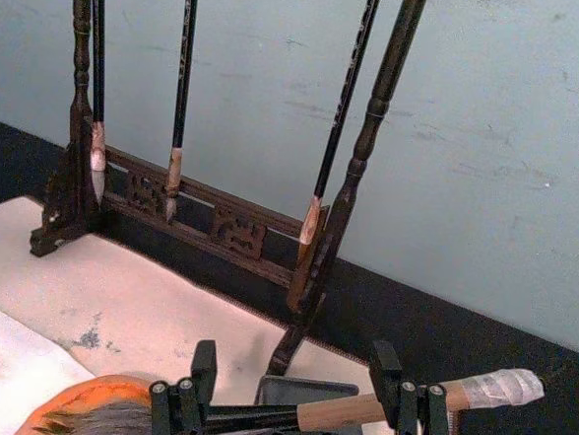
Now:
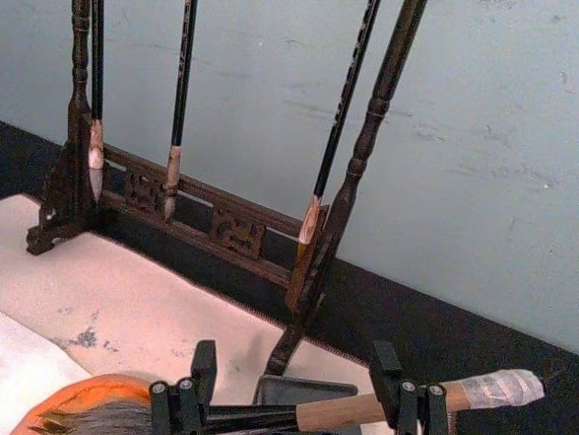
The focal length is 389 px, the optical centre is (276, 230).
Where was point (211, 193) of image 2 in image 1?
[212, 194]
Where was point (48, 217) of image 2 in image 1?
[51, 219]
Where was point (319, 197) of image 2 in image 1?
[319, 198]
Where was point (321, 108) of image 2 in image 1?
[321, 109]
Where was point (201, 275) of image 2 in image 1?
[203, 276]
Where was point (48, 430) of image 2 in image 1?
[52, 430]
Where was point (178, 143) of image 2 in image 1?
[179, 145]
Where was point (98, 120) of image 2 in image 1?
[100, 123]
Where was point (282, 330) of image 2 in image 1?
[283, 331]
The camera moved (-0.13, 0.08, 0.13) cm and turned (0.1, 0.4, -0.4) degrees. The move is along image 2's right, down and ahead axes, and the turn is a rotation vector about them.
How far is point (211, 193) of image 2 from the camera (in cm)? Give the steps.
Match in image 1: (212, 194)
Lens distortion: small
Without the rotation = (212, 194) rotated by (-0.1, -0.4, 0.4) degrees = (209, 194)
Disparity in x = 209 - 211 = -2 px, too small to triangulate
Depth ≈ 31.8 cm
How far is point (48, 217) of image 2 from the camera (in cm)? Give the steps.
Match in image 1: (51, 219)
Lens distortion: small
Without the rotation = (51, 219) rotated by (-0.1, -0.4, 0.4) degrees = (47, 218)
Disparity in x = 47 - 48 = -1 px, too small to triangulate
Depth ≈ 37.1 cm
